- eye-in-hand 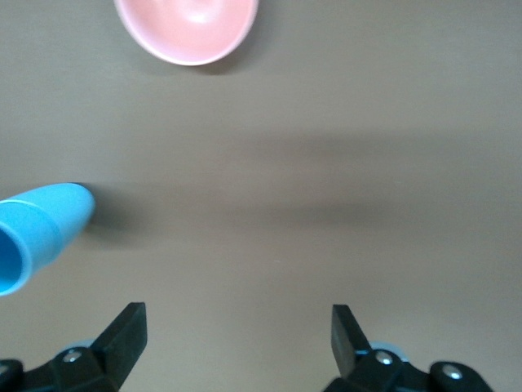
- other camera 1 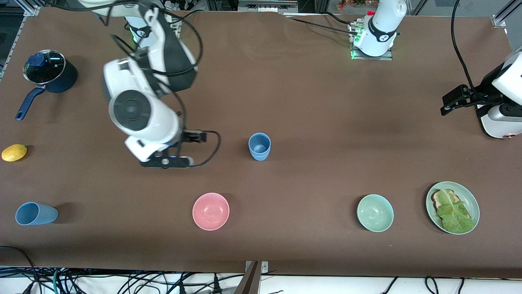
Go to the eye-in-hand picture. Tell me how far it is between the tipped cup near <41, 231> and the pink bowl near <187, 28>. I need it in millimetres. Approx. 261 millimetres
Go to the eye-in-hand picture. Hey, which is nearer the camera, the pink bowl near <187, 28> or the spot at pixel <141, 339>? The spot at pixel <141, 339>
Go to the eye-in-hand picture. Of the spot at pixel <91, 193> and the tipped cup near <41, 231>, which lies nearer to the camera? The tipped cup near <41, 231>
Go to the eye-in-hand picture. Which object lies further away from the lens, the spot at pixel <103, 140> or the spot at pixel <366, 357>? The spot at pixel <103, 140>
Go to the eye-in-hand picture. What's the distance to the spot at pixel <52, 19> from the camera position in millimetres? Approx. 348 millimetres
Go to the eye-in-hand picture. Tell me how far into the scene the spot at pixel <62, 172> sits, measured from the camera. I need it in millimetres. Approx. 405 millimetres
